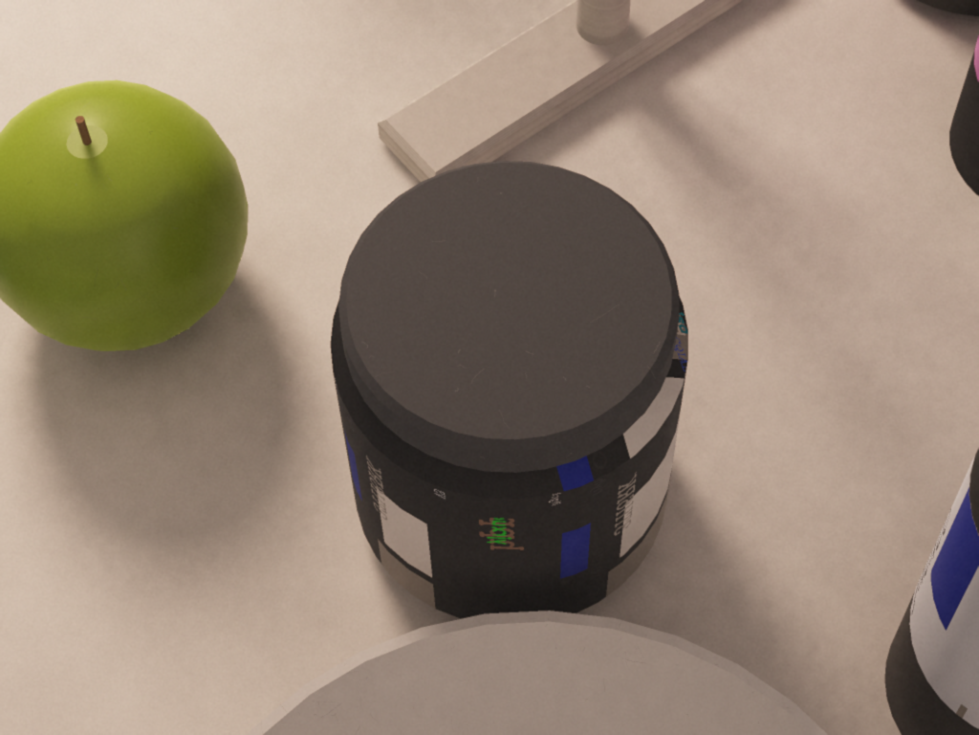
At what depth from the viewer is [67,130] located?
531 mm

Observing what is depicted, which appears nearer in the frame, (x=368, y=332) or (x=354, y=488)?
(x=368, y=332)

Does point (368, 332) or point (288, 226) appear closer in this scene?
point (368, 332)

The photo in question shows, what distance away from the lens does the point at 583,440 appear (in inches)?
17.66

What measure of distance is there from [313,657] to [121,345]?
4.14 inches

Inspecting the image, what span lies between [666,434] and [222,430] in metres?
0.15

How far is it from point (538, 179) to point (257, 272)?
0.14m

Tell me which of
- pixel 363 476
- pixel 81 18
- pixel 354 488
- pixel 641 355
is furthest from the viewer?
pixel 81 18

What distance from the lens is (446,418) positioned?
1.467 ft

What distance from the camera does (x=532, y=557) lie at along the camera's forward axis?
489mm

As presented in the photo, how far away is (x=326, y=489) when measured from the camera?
0.56 m

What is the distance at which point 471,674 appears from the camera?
0.50 m

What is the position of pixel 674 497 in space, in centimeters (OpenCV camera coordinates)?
(5.3, 3.7, 55.3)

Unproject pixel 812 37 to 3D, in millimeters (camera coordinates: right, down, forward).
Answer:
(107, -109, 636)

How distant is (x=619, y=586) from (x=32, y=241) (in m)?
0.19

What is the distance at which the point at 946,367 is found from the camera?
0.57 meters

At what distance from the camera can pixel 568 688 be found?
50.1 centimetres
